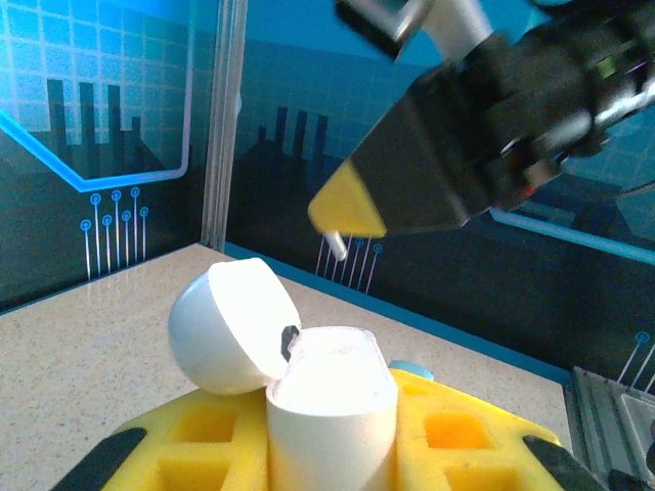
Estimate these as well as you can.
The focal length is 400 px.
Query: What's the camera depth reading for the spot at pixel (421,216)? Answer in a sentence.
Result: It's about 6.6in away.
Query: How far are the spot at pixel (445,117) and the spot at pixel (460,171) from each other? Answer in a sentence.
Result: I'd say 0.9in.
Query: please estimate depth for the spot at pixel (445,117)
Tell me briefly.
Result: 6.4in or so.
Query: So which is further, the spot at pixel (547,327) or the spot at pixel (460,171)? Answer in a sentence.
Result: The spot at pixel (547,327) is further.
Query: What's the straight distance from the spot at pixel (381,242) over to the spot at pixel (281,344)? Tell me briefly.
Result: Estimated: 26.3in.
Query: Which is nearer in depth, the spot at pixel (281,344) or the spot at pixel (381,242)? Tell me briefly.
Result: The spot at pixel (281,344).
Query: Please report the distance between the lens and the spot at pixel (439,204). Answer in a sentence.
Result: Its depth is about 6.5in.
